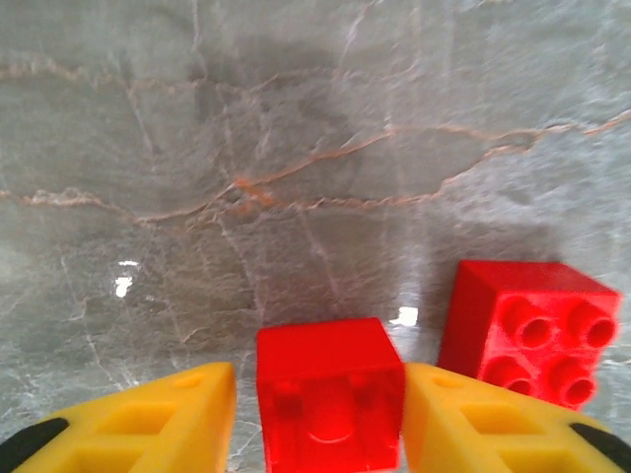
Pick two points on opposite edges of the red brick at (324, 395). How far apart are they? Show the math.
Physical size ≈ 3.2 cm
Opposite edges: (258, 395), (403, 395)
Size in pixels = 403 - 258 = 145 px
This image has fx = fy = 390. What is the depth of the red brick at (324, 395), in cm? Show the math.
Depth = focal length · physical size / size in pixels = 390 · 3.2 / 145 = 8.6 cm
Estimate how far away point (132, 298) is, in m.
0.096
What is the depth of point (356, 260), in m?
0.100
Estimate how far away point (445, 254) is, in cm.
10.2
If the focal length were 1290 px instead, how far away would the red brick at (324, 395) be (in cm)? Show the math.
Depth = focal length · physical size / size in pixels = 1290 · 3.2 / 145 = 28.5 cm
